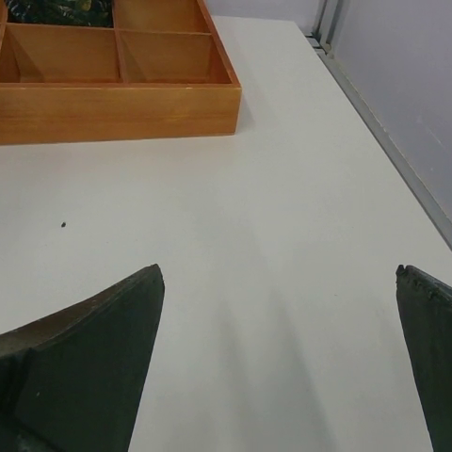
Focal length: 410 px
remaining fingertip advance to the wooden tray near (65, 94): 0.172 m.
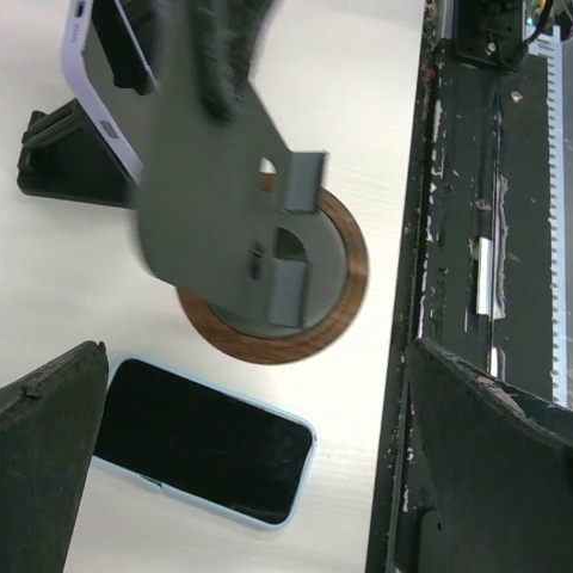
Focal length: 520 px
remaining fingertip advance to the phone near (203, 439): 0.062 m.
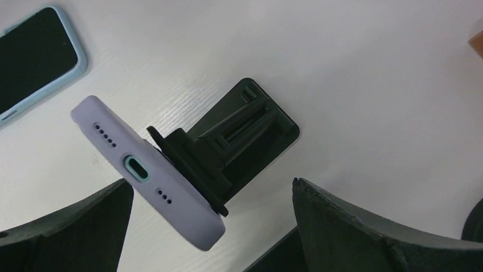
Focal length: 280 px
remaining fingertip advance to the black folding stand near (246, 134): 0.050 m.
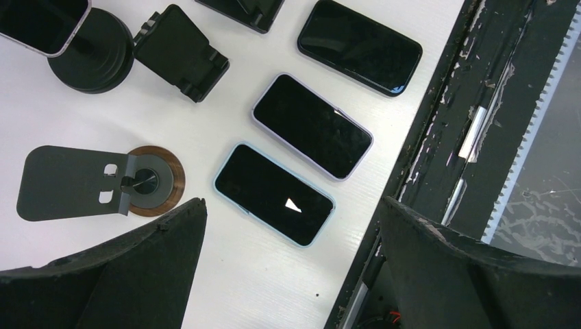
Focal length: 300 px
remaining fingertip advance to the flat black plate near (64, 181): 0.082 m.
